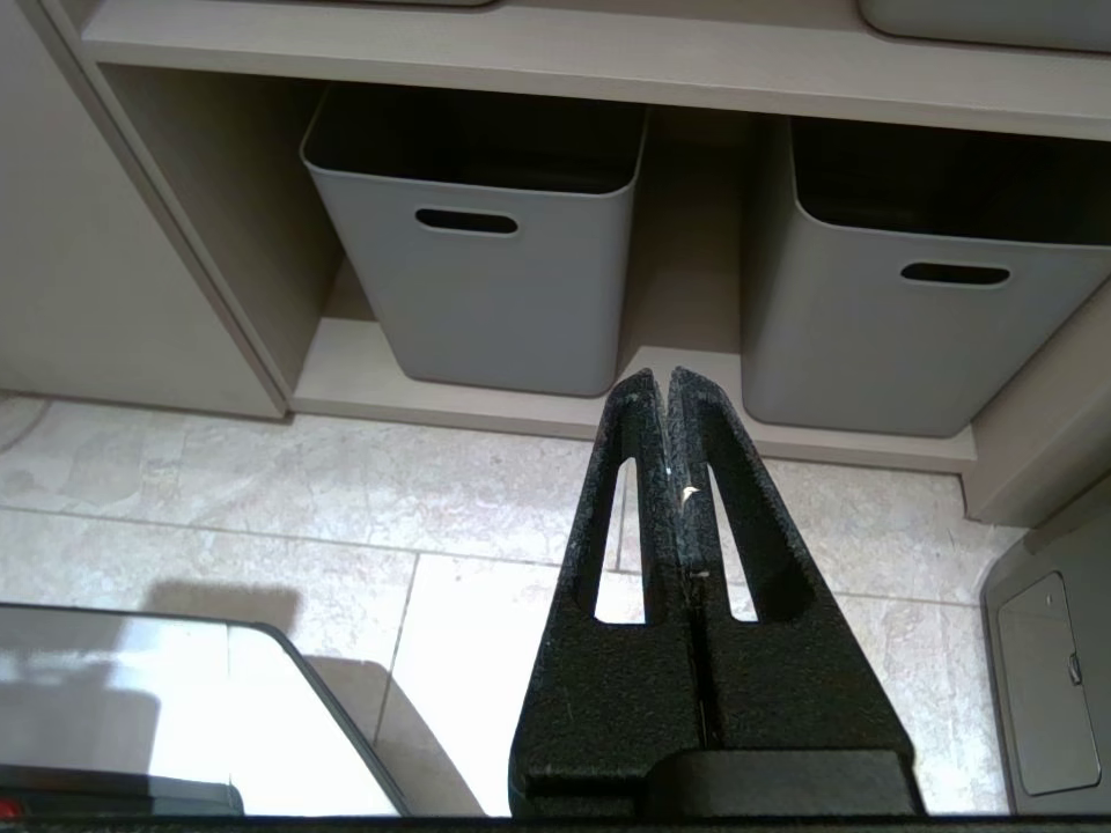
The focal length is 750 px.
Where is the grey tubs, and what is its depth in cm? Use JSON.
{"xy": [470, 243], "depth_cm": 59.9}
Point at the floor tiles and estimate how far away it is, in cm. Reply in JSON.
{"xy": [206, 496], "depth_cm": 78.4}
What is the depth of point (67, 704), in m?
0.439
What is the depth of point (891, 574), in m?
0.766
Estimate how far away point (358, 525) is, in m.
0.770
